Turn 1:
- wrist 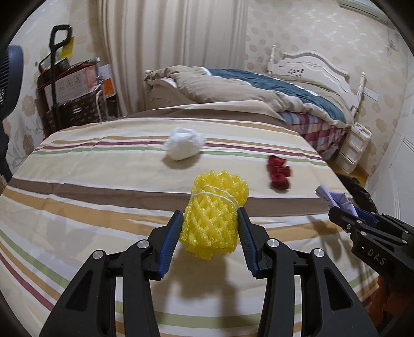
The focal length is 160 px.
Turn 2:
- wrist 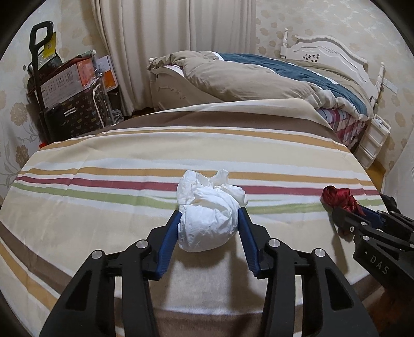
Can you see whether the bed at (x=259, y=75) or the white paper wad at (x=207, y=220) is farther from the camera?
The bed.
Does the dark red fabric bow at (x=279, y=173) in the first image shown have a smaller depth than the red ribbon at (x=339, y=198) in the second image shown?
No.
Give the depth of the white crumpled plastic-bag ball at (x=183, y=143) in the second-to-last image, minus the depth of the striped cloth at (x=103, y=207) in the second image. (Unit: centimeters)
7.6 cm.
